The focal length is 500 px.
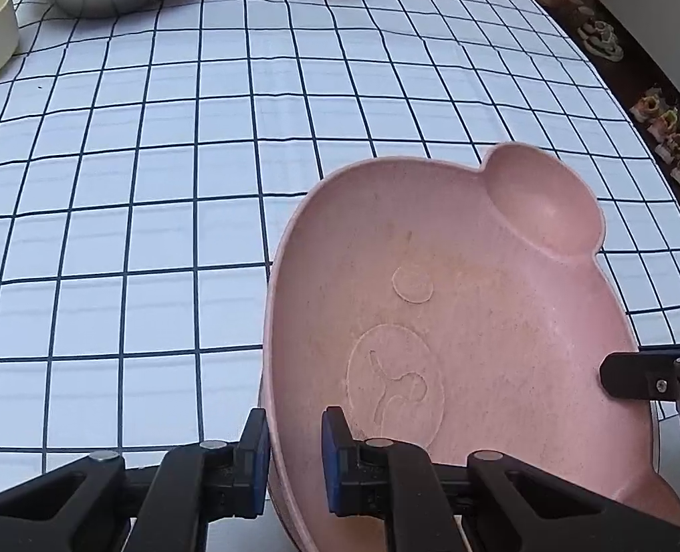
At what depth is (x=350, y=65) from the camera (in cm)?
36.3

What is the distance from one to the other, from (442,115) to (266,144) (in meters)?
0.13

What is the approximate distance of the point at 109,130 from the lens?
0.961 ft

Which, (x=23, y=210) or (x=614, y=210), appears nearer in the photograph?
(x=23, y=210)

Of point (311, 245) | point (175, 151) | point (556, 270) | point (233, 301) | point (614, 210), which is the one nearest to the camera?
point (311, 245)

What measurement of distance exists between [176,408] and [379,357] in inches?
3.87

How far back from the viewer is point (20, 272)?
23.1 centimetres

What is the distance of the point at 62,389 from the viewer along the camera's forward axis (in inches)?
8.06

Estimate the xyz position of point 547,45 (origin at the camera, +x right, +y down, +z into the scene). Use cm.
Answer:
(21.8, -23.9, 44.8)

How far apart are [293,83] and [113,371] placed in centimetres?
23.5

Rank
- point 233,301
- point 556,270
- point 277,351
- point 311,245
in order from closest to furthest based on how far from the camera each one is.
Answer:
point 277,351 → point 311,245 → point 556,270 → point 233,301

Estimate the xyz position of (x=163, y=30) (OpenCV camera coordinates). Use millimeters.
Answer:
(-139, -203, 356)

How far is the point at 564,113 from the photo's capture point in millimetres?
384

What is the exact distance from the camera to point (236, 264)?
0.838 ft

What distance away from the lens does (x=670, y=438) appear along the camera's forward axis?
0.787ft

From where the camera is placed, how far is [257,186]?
28.5 cm

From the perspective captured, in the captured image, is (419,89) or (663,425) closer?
(663,425)

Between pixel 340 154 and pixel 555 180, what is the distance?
0.456 feet

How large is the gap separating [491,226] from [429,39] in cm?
26.6

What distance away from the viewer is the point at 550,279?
0.21 metres

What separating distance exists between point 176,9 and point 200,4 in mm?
21

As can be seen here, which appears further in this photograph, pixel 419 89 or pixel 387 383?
pixel 419 89

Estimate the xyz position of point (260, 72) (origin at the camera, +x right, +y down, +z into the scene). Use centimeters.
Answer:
(-5.6, -15.0, 34.2)
